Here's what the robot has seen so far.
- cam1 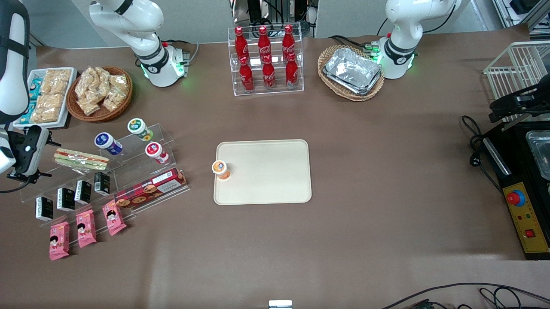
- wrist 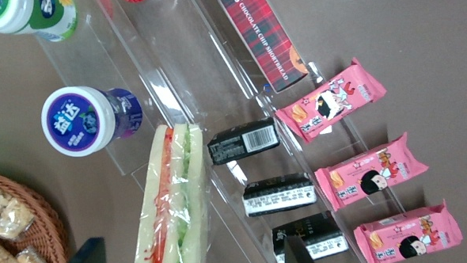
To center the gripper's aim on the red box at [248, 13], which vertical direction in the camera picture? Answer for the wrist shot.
Up
